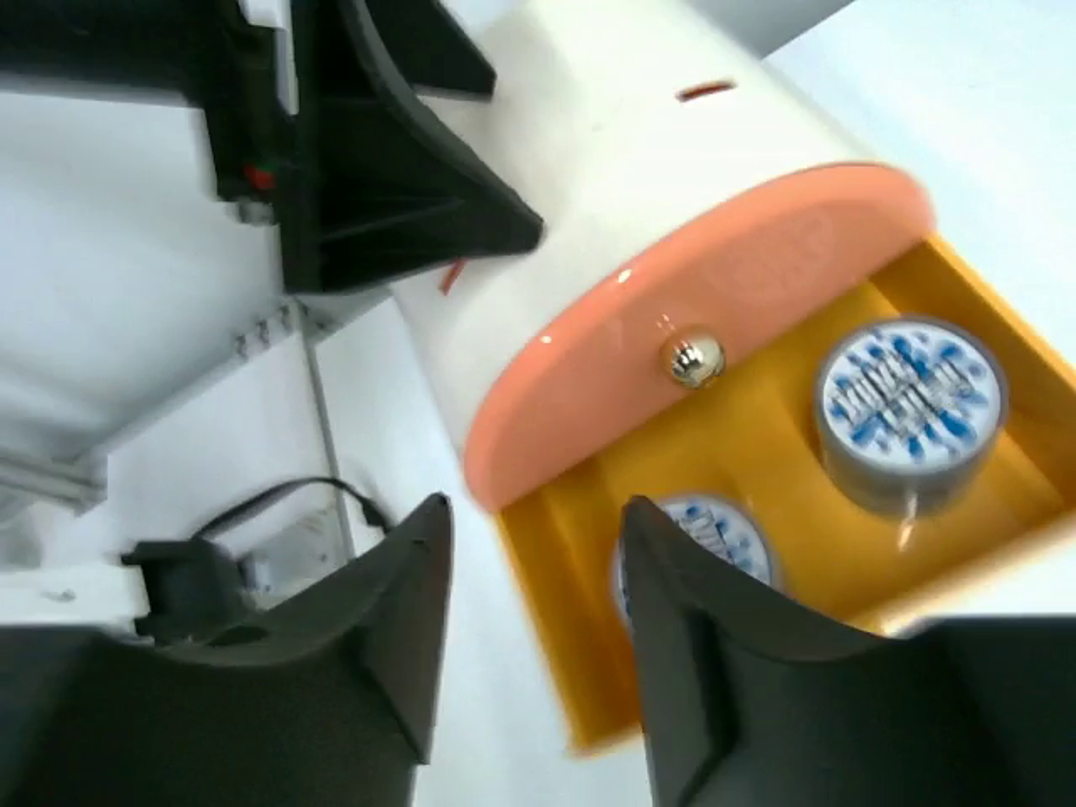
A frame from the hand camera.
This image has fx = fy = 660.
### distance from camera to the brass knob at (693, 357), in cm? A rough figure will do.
23 centimeters.

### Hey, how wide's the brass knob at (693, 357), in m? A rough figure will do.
0.02 meters.

